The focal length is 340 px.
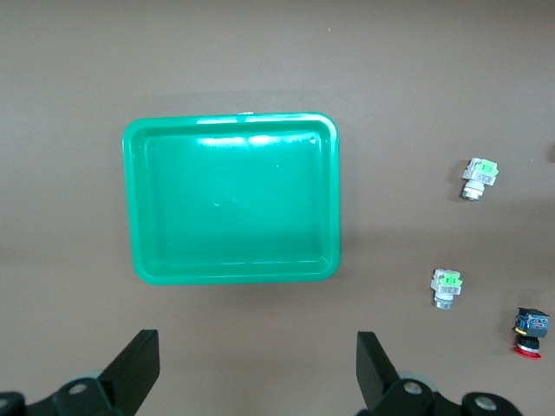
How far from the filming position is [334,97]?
0.532 meters

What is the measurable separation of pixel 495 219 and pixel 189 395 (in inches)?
24.16

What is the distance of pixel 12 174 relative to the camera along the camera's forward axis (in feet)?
1.808

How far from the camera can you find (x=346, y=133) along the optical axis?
0.539 metres

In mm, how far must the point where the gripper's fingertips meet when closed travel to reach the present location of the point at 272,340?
452

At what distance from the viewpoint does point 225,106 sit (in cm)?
53.4

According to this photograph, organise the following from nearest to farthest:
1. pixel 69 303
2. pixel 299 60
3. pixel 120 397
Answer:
1. pixel 120 397
2. pixel 299 60
3. pixel 69 303

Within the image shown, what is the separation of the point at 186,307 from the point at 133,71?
15.64 inches

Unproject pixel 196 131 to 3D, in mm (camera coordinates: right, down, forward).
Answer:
(-132, -126, 527)

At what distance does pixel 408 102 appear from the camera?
53.2 cm

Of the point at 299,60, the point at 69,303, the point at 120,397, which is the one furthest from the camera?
the point at 69,303

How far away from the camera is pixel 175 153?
544 millimetres

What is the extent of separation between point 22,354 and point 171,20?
0.628 metres

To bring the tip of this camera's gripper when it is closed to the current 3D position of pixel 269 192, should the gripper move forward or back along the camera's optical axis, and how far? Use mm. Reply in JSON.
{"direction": "forward", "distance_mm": 387}

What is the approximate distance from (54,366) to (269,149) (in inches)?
21.33

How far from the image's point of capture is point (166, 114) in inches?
21.13

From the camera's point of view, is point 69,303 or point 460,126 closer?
point 460,126

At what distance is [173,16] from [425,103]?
41.9 cm

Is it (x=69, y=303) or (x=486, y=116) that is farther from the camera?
(x=69, y=303)

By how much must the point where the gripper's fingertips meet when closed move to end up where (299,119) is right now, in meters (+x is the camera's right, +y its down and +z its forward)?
(0.040, -0.202, 0.342)

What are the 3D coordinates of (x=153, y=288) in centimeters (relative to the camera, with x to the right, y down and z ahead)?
(-21.8, 13.1, 57.5)

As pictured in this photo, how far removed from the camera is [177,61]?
526 millimetres

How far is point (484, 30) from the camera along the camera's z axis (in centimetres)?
51.8

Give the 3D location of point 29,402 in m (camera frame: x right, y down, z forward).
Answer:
(-0.451, 0.344, 0.603)

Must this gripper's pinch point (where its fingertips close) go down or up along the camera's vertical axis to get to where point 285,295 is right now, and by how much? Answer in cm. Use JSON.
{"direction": "down", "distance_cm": 8.0}

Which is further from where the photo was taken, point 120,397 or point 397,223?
point 397,223

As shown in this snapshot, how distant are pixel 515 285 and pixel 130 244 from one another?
0.661 metres
